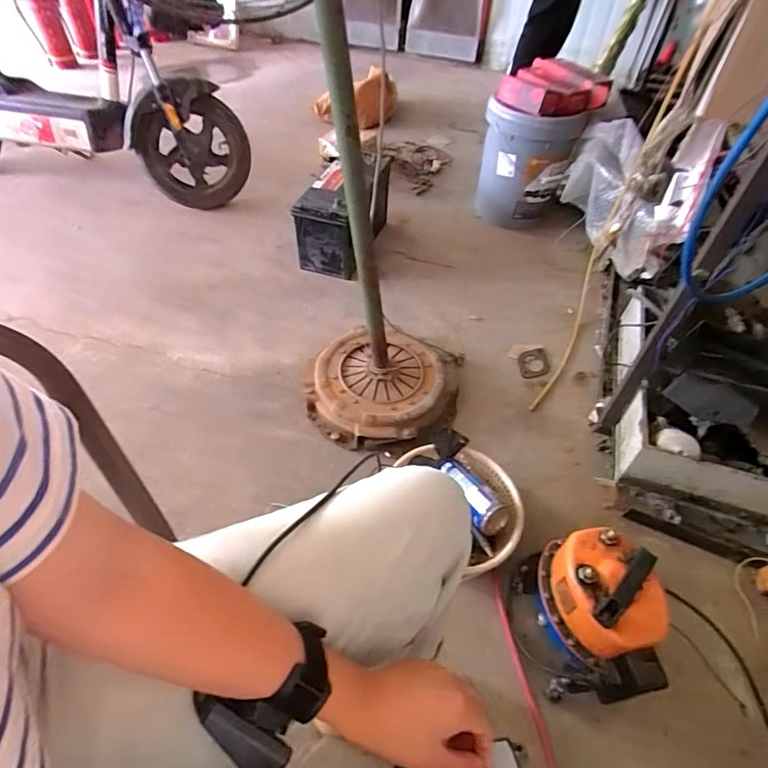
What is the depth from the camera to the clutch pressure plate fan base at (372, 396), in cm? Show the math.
Edges: (304, 389), (459, 389)
Physical size across the line of sight: about 35.9 cm
Apparent size = 459 - 304 = 155 px
Focal length: about 470 px
Distance = focal length * physical size / apparent size = 470 * 35.9 / 155 = 108.9 cm
